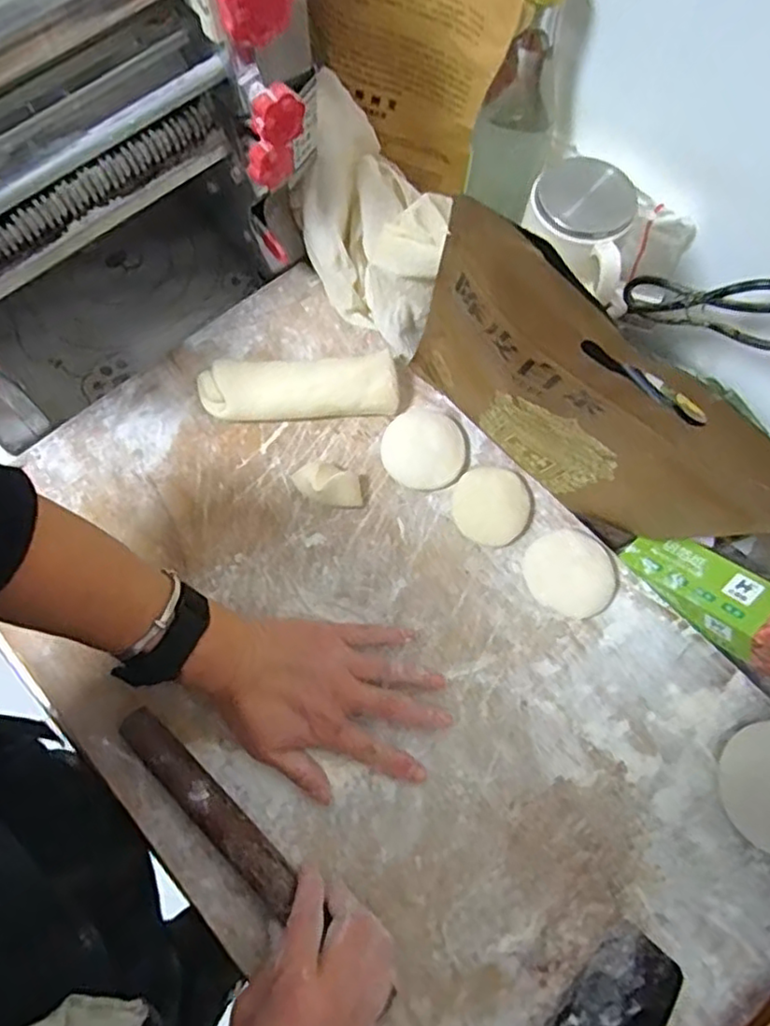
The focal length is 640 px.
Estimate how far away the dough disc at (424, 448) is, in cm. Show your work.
Opposite edges: (379, 448), (467, 448)
Physical span ≈ 7.3 cm
Apparent span = 467 − 379 = 88 px
Distance from the camera = focal length × physical span / apparent span = 640 × 7.3 / 88 = 53.1 cm
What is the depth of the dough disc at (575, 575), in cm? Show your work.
Opposite edges: (521, 573), (618, 573)
Physical span ≈ 7.4 cm
Apparent span = 618 − 521 = 97 px
Distance from the camera = focal length × physical span / apparent span = 640 × 7.4 / 97 = 48.8 cm
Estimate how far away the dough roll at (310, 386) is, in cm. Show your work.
Opposite edges: (199, 396), (399, 383)
Physical span ≈ 16.7 cm
Apparent span = √((399 − 199)² + (396 − 383)²) = 200 px
Distance from the camera = focal length × physical span / apparent span = 640 × 16.7 / 200 = 53.4 cm
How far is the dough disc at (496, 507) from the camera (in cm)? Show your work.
Opposite edges: (450, 507), (532, 507)
Physical span ≈ 6.7 cm
Apparent span = 532 − 450 = 82 px
Distance from the camera = focal length × physical span / apparent span = 640 × 6.7 / 82 = 52.3 cm
